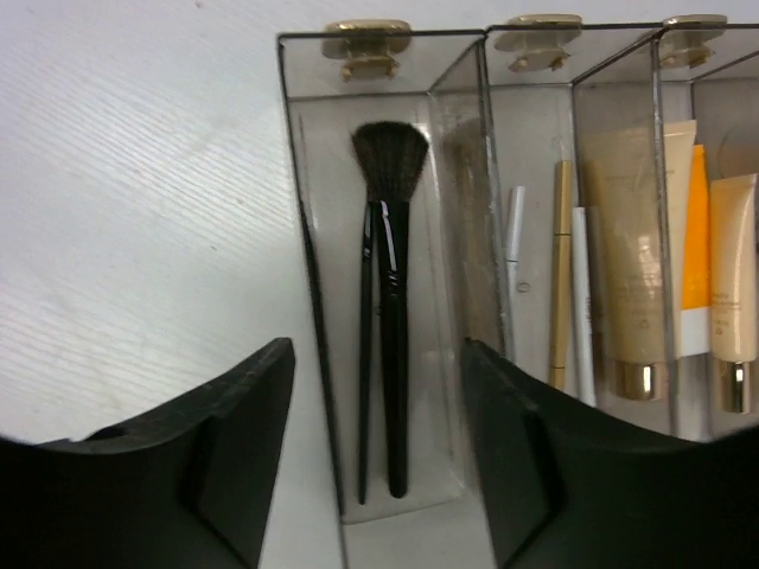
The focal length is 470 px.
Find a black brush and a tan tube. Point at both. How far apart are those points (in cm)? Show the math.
Black brush: at (391, 148), depth ≈ 22.5 cm
Tan tube: at (733, 255), depth ≈ 24.0 cm
Offset in the image plane ≈ 18.5 cm
Depth offset = 24.0 - 22.5 = 1.5 cm
Distance = sqrt(offset in the image plane^2 + depth offset^2) = sqrt(18.5^2 + 1.5^2) = 18.6 cm
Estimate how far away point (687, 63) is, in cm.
23.3
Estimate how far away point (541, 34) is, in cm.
19.3
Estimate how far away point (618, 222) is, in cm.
23.2
